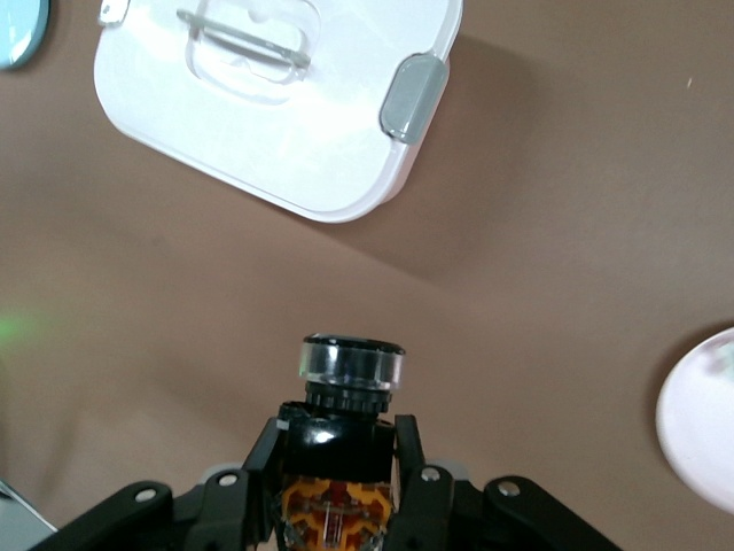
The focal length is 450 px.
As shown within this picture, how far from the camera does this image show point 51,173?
26.23 inches

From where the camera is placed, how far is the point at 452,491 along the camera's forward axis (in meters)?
0.110

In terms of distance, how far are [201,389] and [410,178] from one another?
39.7 centimetres

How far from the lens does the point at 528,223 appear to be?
46.8cm

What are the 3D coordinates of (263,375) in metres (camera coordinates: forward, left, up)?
(0.576, 0.138, -0.128)

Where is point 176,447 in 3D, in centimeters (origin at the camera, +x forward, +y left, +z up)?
(62.7, 27.5, -24.1)

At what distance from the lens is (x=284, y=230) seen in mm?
553

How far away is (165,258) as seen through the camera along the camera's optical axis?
2.003ft

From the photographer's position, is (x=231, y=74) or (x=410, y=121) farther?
(x=231, y=74)

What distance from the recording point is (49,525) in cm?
71.2

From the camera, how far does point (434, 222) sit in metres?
0.498

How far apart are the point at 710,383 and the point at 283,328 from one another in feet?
1.511

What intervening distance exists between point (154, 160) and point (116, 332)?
0.256 metres

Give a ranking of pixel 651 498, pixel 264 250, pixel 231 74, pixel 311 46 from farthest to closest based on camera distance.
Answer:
1. pixel 264 250
2. pixel 651 498
3. pixel 231 74
4. pixel 311 46

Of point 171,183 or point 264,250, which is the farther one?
point 171,183

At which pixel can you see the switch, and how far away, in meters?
(344, 431), 0.130 meters

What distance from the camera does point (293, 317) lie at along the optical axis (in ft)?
1.829

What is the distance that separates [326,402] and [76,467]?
0.759 m
